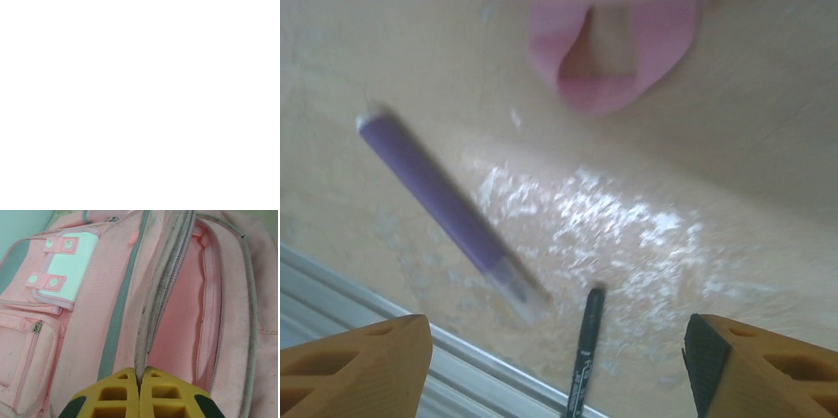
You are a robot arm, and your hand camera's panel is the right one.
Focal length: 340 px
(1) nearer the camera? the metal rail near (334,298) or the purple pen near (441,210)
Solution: purple pen
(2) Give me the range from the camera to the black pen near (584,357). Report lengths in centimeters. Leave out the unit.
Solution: 17.7
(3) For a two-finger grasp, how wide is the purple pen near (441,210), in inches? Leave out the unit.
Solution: 0.8
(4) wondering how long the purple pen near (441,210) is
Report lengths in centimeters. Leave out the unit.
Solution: 14.0
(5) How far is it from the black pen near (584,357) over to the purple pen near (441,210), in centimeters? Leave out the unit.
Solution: 10.5
